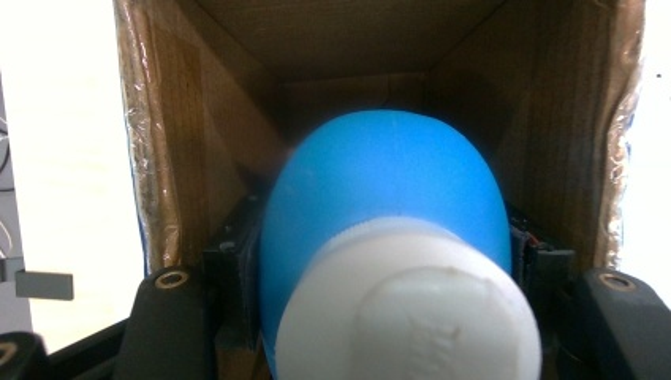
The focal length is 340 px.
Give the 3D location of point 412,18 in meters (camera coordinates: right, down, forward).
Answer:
(0.023, -0.052, 0.103)

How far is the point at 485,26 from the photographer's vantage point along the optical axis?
0.109 m

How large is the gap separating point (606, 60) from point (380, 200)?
0.053 meters

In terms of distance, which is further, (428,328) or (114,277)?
(114,277)

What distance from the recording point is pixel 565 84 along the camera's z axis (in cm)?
8.1

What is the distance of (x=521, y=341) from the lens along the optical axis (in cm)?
5.3

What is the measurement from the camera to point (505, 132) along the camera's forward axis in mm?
94

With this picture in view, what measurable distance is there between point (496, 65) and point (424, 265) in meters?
0.072

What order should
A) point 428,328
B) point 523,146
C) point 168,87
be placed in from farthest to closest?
point 523,146 → point 168,87 → point 428,328

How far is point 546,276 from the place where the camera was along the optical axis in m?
0.070

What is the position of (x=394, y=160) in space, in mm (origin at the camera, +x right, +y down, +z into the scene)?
(12, -6, 71)

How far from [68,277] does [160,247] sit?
0.906 ft

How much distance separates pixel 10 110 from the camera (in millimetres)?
257

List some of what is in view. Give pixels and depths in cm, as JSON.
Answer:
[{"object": "white screw cap", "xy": [420, 315], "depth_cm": 5.3}]

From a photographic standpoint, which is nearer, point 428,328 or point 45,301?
point 428,328

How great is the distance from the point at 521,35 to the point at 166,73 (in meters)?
0.098

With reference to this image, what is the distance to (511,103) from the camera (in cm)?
8.9

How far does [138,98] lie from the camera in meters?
0.068
